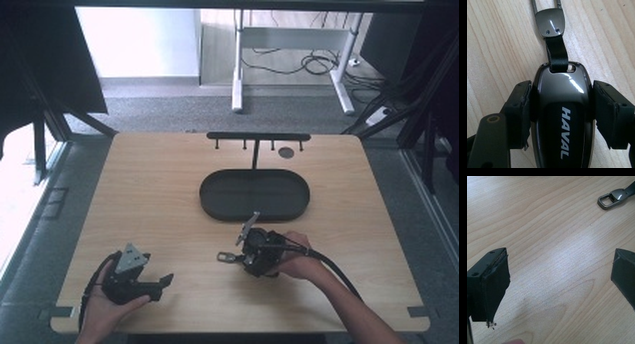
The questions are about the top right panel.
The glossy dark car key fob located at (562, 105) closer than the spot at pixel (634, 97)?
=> Yes.
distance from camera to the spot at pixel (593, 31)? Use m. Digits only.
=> 0.118
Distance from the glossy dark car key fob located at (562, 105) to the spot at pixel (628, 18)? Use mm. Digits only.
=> 91
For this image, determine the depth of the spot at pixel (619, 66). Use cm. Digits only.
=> 11.9
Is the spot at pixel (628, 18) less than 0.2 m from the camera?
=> Yes.
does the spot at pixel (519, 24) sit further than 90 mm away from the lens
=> Yes.
